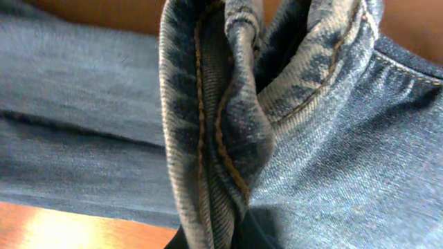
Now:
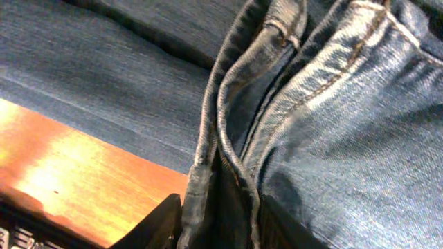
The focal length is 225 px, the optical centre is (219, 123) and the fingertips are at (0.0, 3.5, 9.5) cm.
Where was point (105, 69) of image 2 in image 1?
[6, 157]
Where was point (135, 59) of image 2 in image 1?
[24, 145]
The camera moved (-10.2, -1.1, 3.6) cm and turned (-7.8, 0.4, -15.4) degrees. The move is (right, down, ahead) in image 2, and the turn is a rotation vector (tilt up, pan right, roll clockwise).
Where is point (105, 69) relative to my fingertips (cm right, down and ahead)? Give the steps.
In image 1: (6, 157)
Lens distortion: small
Corrected for the turn = (6, 157) rotated by (7.8, -0.4, 15.4) degrees = (4, 68)
Parallax in x = 4 - 105 = -101 px
Pixels from centre = 4 - 219 = -215 px
Depth = (focal length * move right - pixels from centre * move ahead) / parallax = (225 * (-10.2) - (-215) * 3.6) / (-101) = (-2295 - (-774)) / (-101) = -1521 / (-101) = 15.1 cm
Right of the camera = (x - centre x) * depth / focal length = (105 - 219) * 15.1 / 225 = -7.7 cm
Down from the camera = (y - centre y) * depth / focal length = (69 - 123) * 15.1 / 225 = -3.6 cm
From the fingertips = (right, down, depth) - fingertips = (-7.7, -3.6, 15.1) - (0.0, 3.5, 9.5) = (-7.7, -7.1, 5.6) cm
Between the fingers? no
